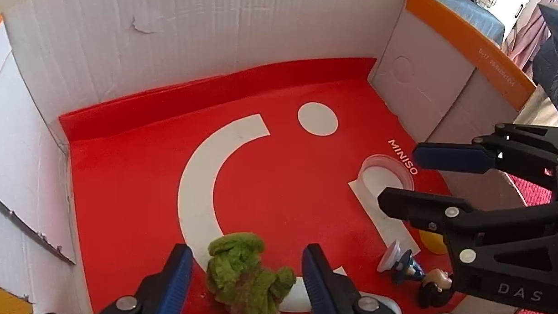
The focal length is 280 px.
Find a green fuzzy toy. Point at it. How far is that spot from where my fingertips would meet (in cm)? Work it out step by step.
Where the fingertips would meet: at (246, 252), depth ~ 13.1 cm
Green fuzzy toy: at (246, 279), depth ~ 11.2 cm
Ahead = object depth - fingertip depth = 11.2 - 13.1 = -1.9 cm
Right of the fingertips ~ 0.0 cm
Down from the fingertips ~ 0.7 cm
Total distance = sqrt(ahead**2 + right**2 + down**2) = sqrt((-1.9)**2 + 0.0**2 + 0.7**2) = 2.0 cm
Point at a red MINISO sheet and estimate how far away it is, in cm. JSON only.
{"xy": [137, 192], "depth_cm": 15.6}
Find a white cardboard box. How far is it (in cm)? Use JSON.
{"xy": [178, 14], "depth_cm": 13.5}
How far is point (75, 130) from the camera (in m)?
0.157
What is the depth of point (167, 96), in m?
0.172
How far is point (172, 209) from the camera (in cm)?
15.4
